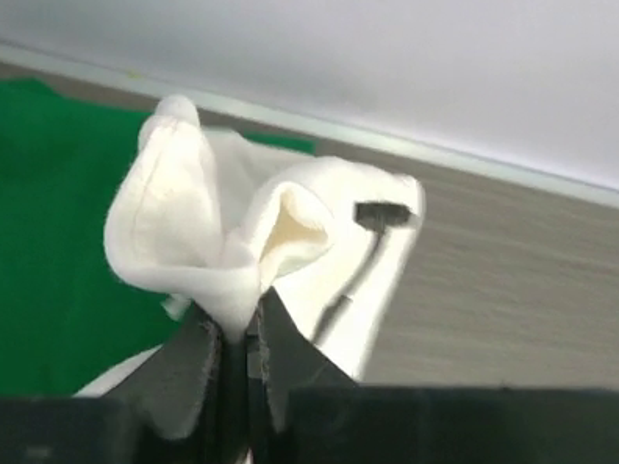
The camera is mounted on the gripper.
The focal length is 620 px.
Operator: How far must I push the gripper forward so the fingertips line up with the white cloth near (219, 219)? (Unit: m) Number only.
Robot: 0.014
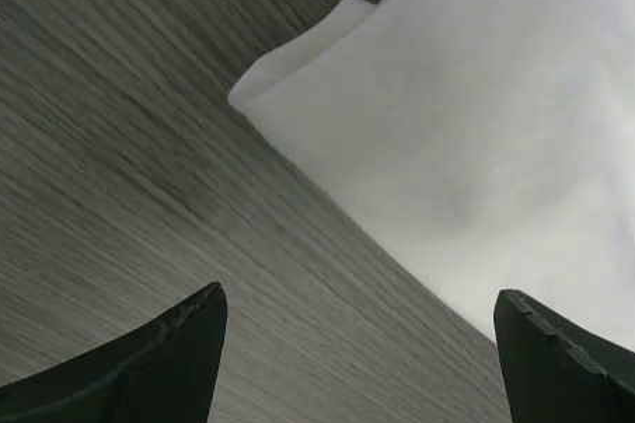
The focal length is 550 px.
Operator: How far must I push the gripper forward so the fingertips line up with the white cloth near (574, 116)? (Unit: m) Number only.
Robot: 0.054
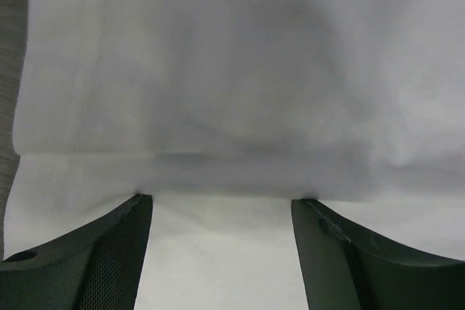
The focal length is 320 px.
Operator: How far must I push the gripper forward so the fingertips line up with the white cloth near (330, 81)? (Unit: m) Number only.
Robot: 0.018
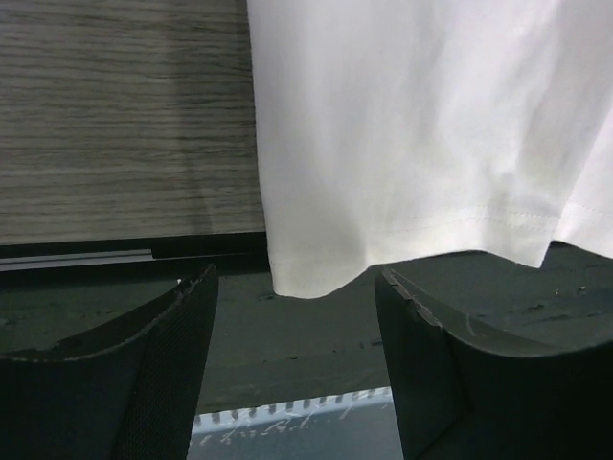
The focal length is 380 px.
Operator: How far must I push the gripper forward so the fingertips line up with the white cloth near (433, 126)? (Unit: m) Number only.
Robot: 0.040
